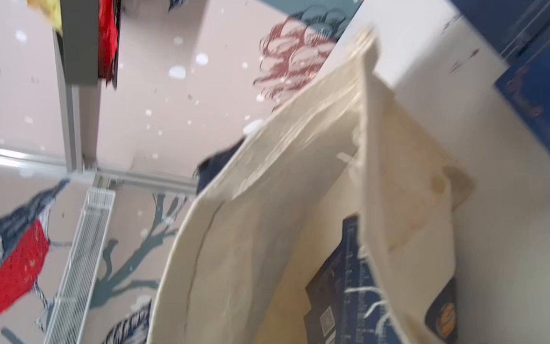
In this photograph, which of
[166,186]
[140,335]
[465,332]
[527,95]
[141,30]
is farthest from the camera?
[166,186]

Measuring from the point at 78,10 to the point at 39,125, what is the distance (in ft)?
1.581

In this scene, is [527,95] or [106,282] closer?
[527,95]

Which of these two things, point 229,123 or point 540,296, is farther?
point 229,123

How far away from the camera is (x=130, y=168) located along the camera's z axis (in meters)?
0.913

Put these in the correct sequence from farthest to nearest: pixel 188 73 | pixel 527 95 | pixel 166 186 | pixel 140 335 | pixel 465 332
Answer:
pixel 166 186, pixel 140 335, pixel 188 73, pixel 465 332, pixel 527 95

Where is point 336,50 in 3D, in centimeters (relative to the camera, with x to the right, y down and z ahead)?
(11.5, -20.6, 56.8)

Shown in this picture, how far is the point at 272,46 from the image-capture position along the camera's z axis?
631mm

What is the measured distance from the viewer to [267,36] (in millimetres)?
616

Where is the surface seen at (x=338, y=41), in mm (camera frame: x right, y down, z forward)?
(118, -221, 567)

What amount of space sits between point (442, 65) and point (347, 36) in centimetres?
24.6

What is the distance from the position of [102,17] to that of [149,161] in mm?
514

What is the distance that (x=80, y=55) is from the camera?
1.463 ft

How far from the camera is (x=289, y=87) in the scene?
2.309ft

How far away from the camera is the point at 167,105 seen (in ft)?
2.457

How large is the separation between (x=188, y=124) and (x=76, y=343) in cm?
47.1

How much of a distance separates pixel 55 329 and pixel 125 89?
18.33 inches

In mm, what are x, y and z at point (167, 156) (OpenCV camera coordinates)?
(-276, -37, 880)

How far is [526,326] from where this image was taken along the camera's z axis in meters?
0.207

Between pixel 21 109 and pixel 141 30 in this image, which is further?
pixel 21 109

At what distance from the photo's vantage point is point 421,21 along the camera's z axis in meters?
0.371

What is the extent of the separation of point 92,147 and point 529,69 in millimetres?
887

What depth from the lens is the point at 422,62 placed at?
1.167 ft
